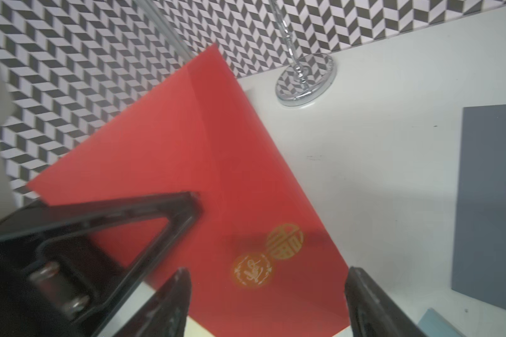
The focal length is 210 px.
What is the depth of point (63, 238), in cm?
10.0
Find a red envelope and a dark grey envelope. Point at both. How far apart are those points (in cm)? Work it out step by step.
Red envelope: at (188, 141), depth: about 10.0 cm
Dark grey envelope: at (498, 236), depth: about 19.7 cm
Gap in the image plane: about 27.1 cm
Depth gap = 19.7 - 10.0 = 9.7 cm
Total distance = sqrt(gap in the image plane^2 + depth gap^2) = sqrt(27.1^2 + 9.7^2) = 28.8 cm
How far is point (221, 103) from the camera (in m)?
0.097
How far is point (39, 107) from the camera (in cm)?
47.1
